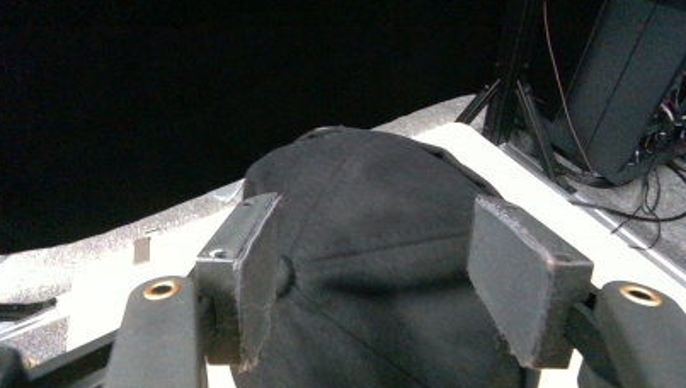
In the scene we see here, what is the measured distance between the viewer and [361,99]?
1206 mm

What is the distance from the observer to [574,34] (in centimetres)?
118.5

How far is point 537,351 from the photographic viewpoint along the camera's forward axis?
76 millimetres

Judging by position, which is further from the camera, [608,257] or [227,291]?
[608,257]

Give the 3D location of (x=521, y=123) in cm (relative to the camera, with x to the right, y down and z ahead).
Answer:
(71.3, -28.2, 148.0)

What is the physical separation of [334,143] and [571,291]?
13.2 centimetres

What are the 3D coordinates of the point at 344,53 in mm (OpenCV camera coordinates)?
(4, -412, 1080)

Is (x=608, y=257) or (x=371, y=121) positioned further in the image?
(x=371, y=121)

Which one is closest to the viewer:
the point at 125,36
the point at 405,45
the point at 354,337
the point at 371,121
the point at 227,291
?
the point at 227,291

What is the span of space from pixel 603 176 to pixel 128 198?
5.125 feet

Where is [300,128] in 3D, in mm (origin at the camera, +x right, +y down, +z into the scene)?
(-135, -208, 1169)

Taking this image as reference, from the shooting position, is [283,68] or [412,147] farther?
[283,68]

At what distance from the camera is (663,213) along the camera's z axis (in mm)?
1252

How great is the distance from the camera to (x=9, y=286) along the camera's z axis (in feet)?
3.991

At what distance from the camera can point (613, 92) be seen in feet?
3.804

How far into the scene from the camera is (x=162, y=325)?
0.057 metres

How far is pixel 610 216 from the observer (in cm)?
126.4

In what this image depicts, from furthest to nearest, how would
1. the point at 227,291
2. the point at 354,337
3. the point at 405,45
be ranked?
the point at 405,45 → the point at 354,337 → the point at 227,291

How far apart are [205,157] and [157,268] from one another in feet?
2.238

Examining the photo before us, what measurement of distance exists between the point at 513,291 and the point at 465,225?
0.228 ft

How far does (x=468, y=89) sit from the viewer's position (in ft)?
4.535

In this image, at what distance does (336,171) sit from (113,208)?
3.696ft
